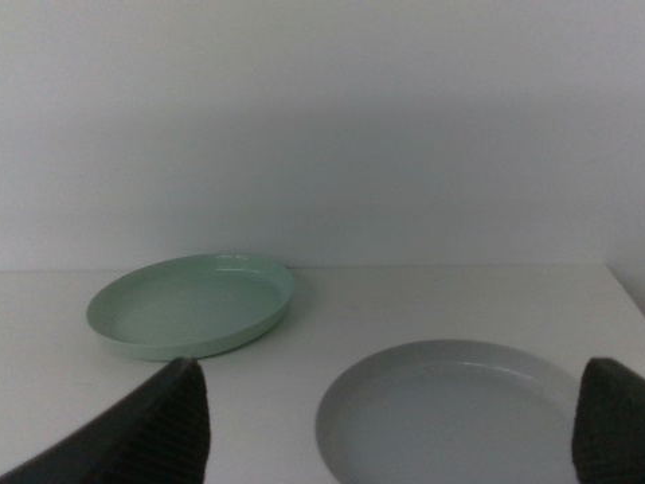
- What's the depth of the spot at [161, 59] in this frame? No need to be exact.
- 602 mm
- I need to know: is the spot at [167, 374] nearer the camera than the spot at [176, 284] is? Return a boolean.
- true
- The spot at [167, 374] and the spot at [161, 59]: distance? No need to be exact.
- 548 mm
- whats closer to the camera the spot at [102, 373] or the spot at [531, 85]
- the spot at [102, 373]
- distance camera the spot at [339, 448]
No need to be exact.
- 397 mm
